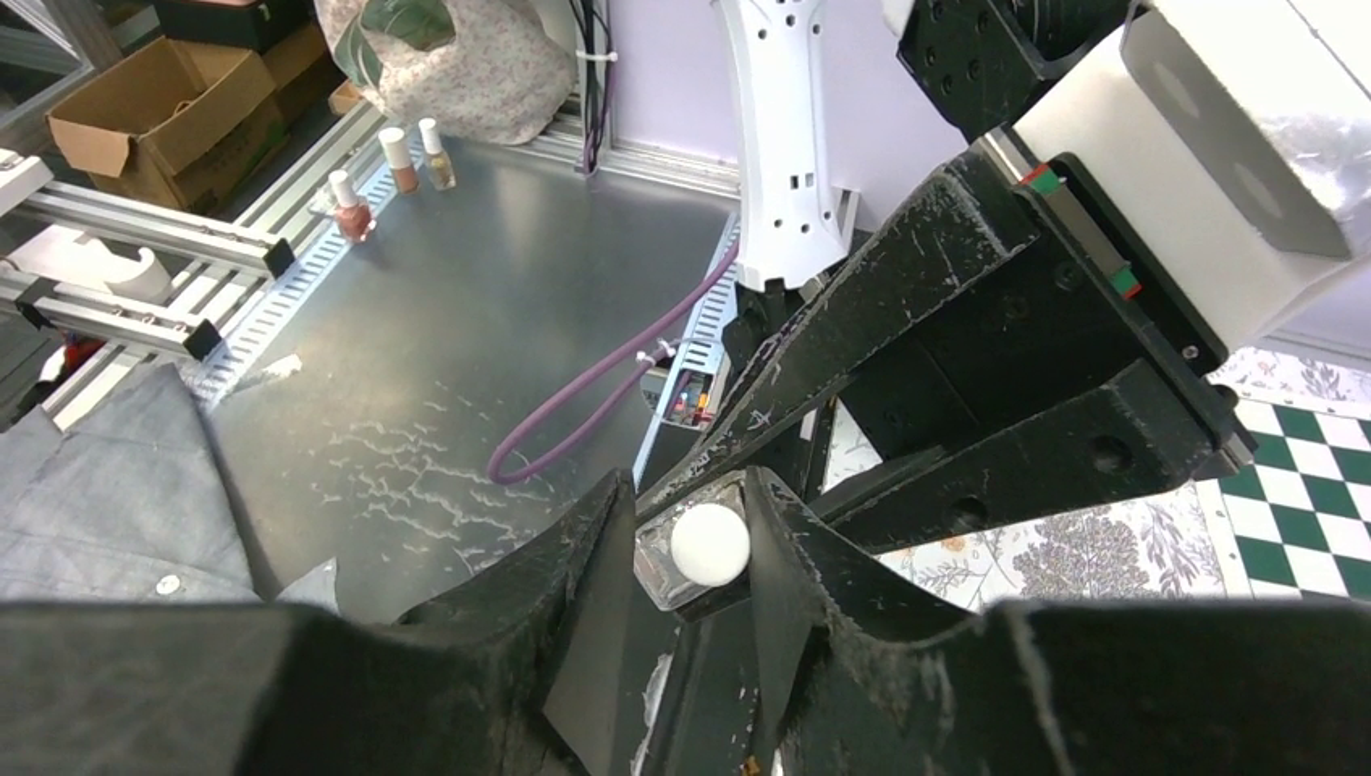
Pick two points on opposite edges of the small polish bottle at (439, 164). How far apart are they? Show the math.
Physical size ≈ 7.1 cm
Endpoints: (428, 119), (446, 190)
Size in pixels = √((446 - 428)² + (190 - 119)²) = 73 px
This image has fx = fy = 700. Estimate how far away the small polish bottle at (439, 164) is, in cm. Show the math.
Distance from the camera = focal length × physical size / size in pixels = 700 × 7.1 / 73 = 68.1 cm
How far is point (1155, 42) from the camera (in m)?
0.102
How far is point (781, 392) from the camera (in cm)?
16.2
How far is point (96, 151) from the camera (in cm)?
164.5
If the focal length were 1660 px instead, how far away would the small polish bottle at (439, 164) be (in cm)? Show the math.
Distance from the camera = focal length × physical size / size in pixels = 1660 × 7.1 / 73 = 161.5 cm
